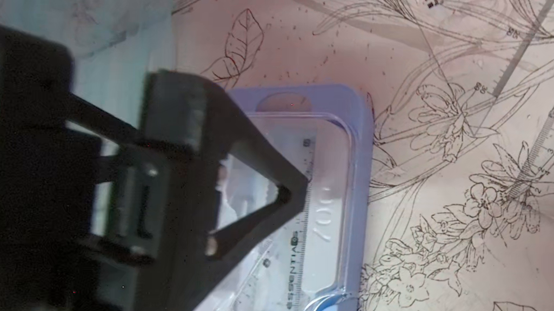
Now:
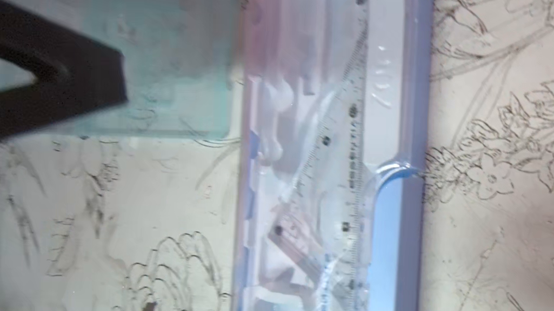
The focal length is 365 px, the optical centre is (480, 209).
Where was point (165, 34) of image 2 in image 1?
hidden
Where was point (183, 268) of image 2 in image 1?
out of view
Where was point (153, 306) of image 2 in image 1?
out of view
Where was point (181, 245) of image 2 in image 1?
out of view
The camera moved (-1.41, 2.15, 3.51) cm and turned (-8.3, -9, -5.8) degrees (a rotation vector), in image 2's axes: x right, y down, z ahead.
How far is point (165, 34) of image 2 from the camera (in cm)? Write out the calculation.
Match in image 1: hidden, so can't triangulate
Depth by eye ≈ 25.4 cm
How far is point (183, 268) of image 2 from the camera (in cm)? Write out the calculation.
Match in image 1: out of view, so can't triangulate
Depth by eye ≈ 24.2 cm
